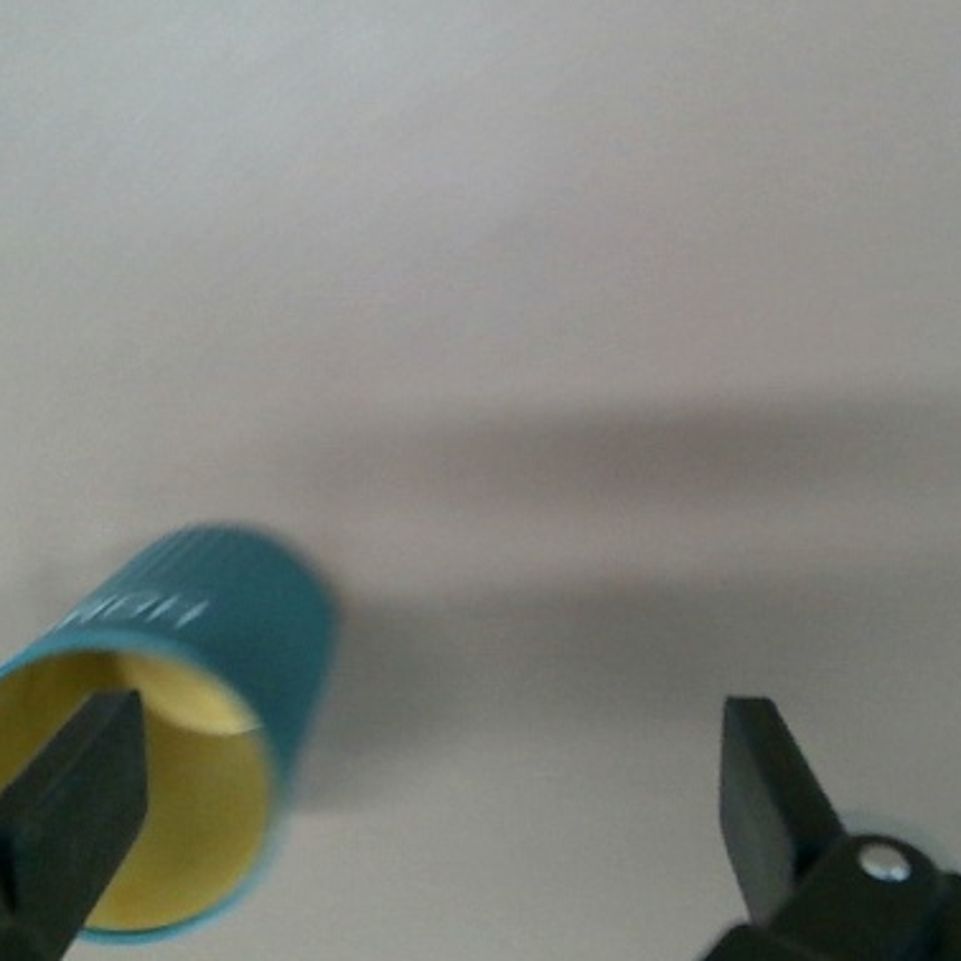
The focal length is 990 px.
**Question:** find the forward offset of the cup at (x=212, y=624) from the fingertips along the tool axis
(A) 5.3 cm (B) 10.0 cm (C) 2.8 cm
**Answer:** B

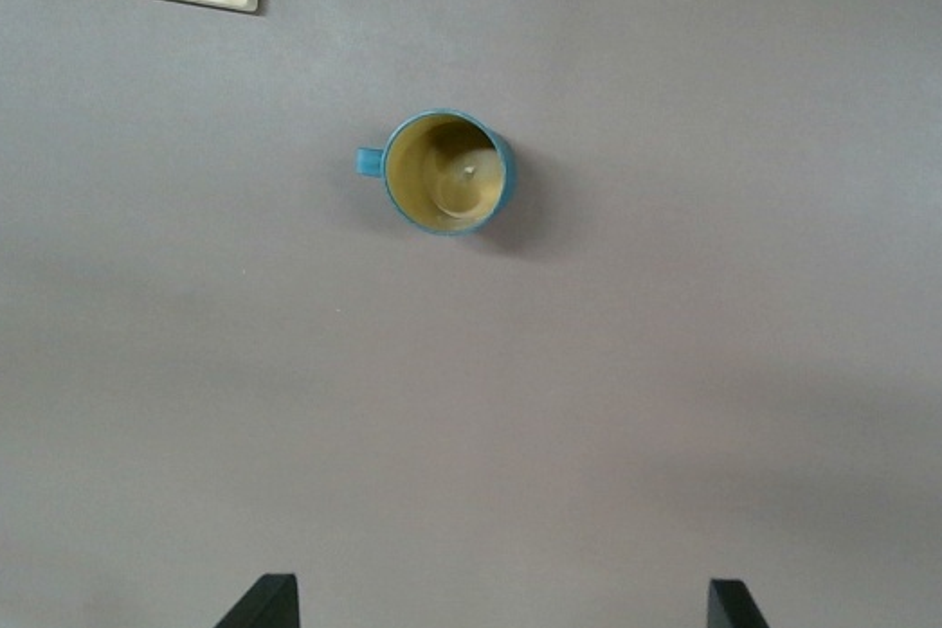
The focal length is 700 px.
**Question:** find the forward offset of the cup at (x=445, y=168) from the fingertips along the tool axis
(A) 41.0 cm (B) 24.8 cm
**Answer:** A

